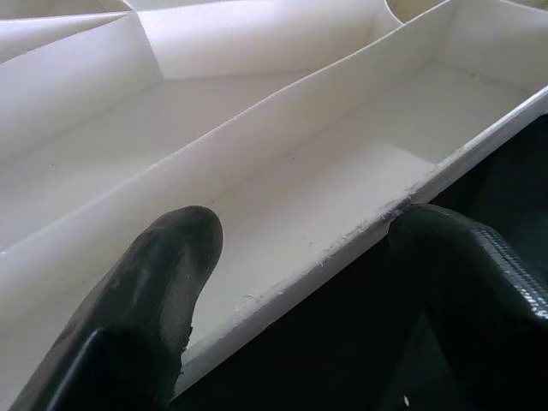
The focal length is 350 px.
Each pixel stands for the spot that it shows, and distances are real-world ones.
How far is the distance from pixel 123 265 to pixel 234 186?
0.285 ft

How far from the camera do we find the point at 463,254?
6.8 cm

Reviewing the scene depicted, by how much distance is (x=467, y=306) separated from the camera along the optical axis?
0.217 ft

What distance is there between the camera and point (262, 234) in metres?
0.136

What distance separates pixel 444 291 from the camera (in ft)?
0.242

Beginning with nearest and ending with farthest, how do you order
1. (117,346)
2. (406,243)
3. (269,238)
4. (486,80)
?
(117,346), (406,243), (269,238), (486,80)

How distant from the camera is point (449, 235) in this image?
0.073 metres

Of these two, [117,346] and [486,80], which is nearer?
[117,346]

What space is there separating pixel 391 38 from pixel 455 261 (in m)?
0.122

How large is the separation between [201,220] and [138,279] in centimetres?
2.9

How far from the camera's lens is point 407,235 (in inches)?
3.57

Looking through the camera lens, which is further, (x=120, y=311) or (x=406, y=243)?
(x=406, y=243)

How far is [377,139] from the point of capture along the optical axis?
0.529ft

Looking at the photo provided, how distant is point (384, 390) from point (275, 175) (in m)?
0.091

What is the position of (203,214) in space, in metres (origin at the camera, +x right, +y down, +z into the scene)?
(-0.019, 0.002, 0.092)

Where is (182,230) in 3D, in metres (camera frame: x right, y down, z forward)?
(-0.021, 0.006, 0.079)

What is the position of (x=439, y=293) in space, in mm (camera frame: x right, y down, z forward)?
(36, 19, 76)

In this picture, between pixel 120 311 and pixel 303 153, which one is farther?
pixel 303 153

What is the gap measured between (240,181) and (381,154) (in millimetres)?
64

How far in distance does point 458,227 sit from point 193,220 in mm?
60

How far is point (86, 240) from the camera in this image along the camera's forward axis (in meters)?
0.109

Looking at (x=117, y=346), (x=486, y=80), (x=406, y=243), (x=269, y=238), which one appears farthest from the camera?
(x=486, y=80)

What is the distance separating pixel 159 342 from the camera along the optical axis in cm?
6.1
